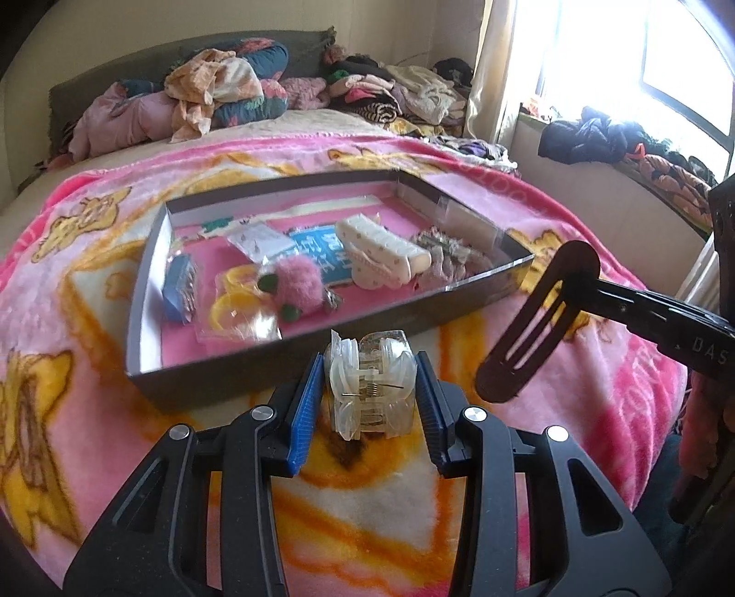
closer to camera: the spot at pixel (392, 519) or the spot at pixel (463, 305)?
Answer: spot at pixel (392, 519)
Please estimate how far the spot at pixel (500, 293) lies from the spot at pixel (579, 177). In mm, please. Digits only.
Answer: 1545
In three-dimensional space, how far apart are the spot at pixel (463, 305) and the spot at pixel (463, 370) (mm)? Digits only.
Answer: 47
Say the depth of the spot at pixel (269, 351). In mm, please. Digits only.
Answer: 125
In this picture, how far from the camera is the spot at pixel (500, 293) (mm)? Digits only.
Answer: 217
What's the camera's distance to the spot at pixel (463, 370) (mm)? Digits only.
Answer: 175
